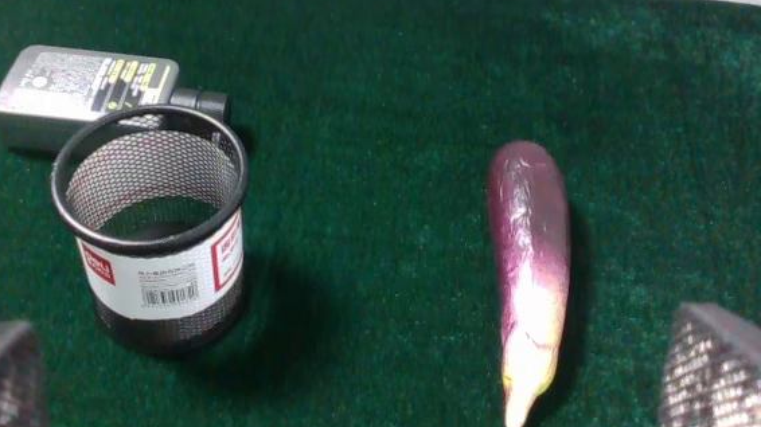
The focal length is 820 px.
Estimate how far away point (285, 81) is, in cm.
56.6
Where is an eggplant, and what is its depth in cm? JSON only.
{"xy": [531, 255], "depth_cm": 43.0}
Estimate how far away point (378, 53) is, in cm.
59.2
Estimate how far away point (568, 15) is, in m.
0.636
